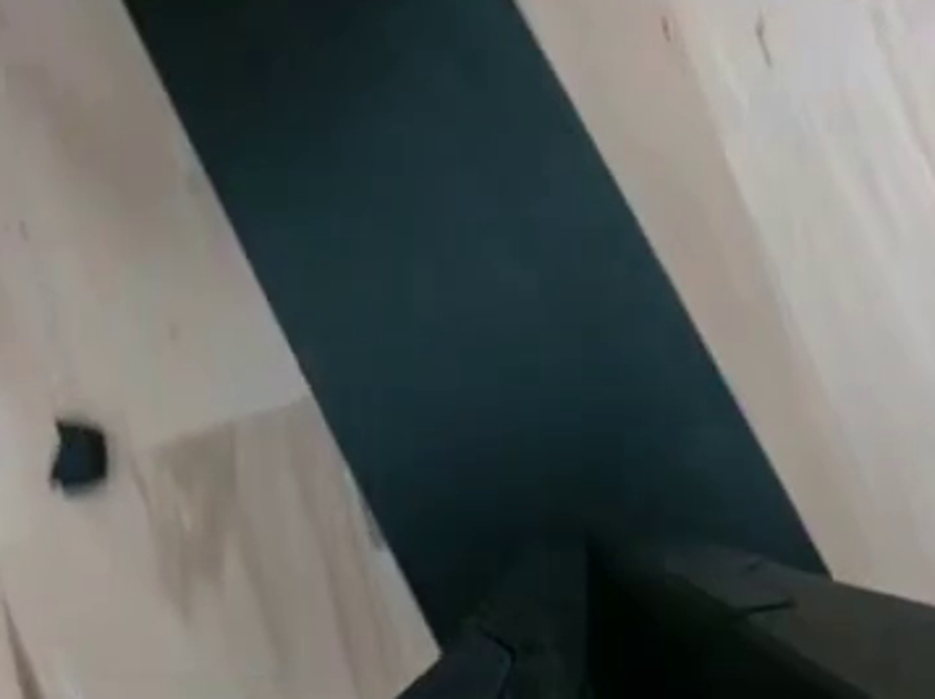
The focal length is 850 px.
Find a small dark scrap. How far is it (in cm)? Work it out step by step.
Position in the image: (82, 443)
Endpoints: (77, 494), (85, 421)
Span in the image = √((85 - 77)² + (494 - 421)²) = 73 px
Physical span ≈ 1.4 cm
Depth = focal length × physical span / span in the image = 850 × 1.4 / 73 = 16.3 cm
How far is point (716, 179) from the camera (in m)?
0.167
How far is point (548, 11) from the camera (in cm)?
17.1
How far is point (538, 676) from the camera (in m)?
0.065
